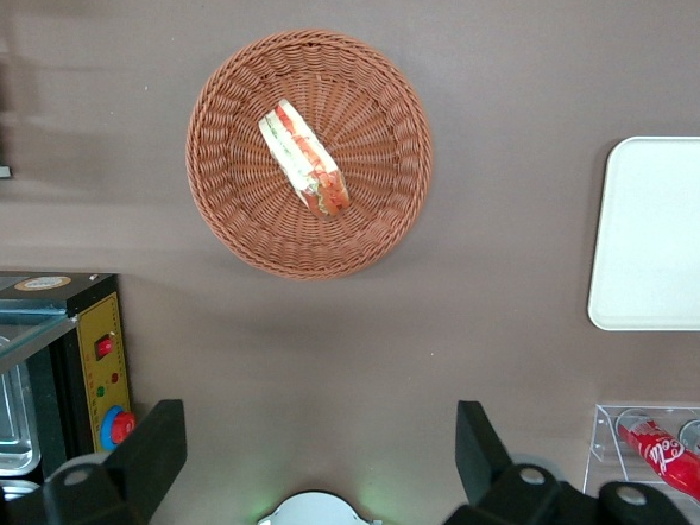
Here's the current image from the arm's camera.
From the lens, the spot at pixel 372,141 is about 23.2 in away.
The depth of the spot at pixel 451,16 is 21.9 in.
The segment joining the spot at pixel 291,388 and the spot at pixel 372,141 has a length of 14.8 in.
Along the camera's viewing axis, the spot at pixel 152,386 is 27.5 in out.
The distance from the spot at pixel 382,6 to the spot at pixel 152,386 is 24.4 in.
